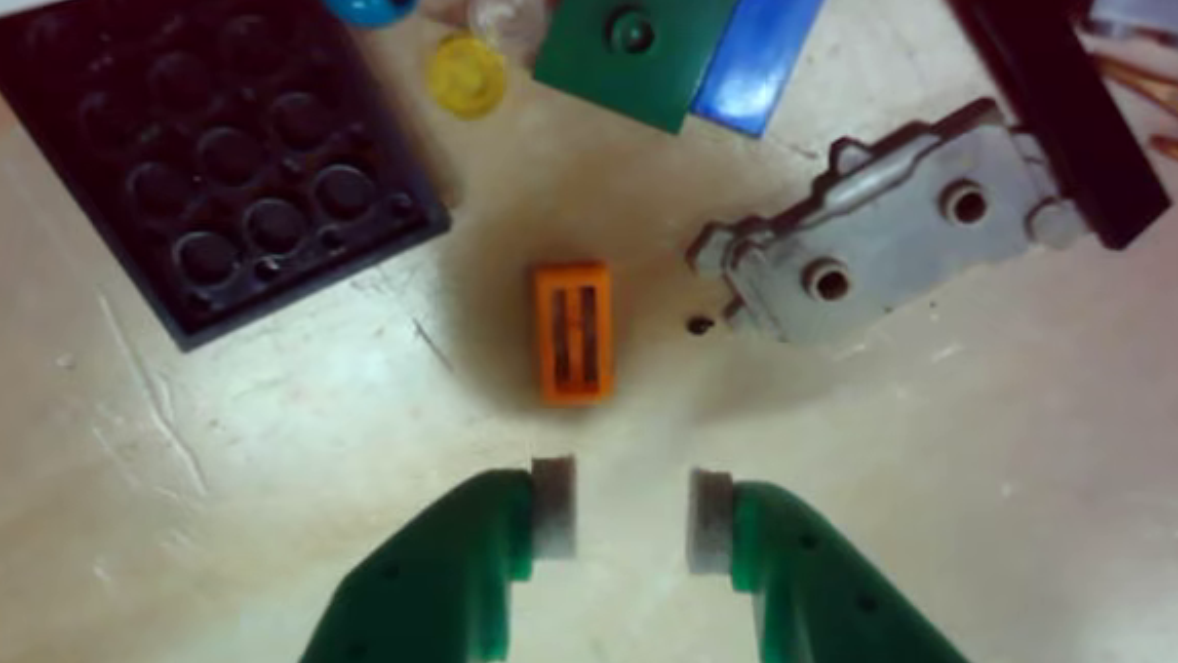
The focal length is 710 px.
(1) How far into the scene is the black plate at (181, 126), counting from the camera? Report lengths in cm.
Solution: About 10.4 cm.
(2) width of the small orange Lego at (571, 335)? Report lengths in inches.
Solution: About 0.5 in.
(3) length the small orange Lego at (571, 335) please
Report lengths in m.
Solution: About 0.023 m.
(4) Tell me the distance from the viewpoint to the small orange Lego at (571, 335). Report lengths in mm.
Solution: About 112 mm.
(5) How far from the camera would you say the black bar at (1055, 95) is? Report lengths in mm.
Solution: About 97 mm.
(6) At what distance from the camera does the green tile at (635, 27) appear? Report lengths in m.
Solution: About 0.098 m.
